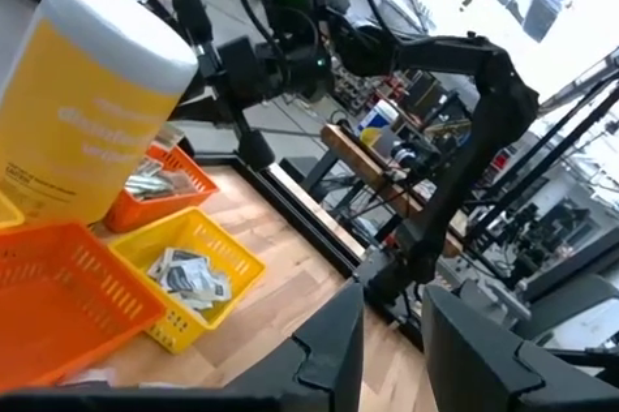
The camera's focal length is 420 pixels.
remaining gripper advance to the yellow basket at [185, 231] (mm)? Approximately 369 millimetres.
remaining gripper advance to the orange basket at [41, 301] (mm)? Approximately 197 millimetres.
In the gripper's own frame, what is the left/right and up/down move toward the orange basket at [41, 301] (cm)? Left by 25.8 centimetres / down by 10.9 centimetres.
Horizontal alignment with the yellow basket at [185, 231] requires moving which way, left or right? Left.
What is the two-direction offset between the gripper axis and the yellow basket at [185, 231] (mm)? Left by 207 millimetres / down by 111 millimetres.
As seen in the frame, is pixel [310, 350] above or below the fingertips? Below.
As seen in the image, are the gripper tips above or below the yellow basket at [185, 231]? Below.
